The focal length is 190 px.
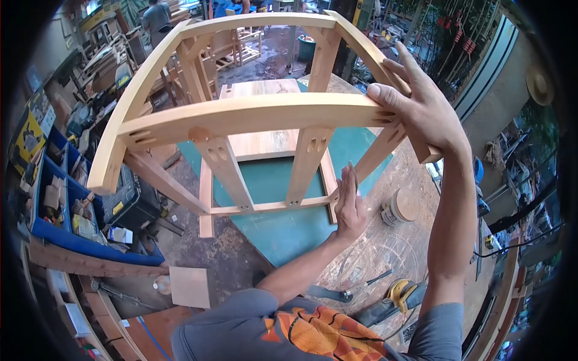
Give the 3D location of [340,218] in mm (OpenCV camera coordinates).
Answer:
(111, 90, 384)

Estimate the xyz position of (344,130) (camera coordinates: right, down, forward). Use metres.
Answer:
(0.211, -0.179, 0.674)

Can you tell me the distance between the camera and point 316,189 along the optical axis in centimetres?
62.6

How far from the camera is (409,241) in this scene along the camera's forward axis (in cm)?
59.5

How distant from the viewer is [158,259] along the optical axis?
1.106 m

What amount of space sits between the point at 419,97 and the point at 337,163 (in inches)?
21.32

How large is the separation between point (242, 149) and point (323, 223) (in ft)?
1.147

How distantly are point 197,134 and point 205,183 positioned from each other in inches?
15.92

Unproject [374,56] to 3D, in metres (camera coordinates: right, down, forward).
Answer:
(0.147, -0.209, 0.245)

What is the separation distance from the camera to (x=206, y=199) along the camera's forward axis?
1.764 feet

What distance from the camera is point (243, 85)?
0.794 m

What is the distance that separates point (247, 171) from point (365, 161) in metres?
0.376

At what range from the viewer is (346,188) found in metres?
0.389

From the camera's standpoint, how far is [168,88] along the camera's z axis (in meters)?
1.805

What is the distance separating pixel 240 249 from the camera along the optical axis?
4.299ft

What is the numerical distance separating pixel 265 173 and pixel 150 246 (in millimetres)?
1333

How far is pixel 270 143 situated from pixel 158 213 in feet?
3.153

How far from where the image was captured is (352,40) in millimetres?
282
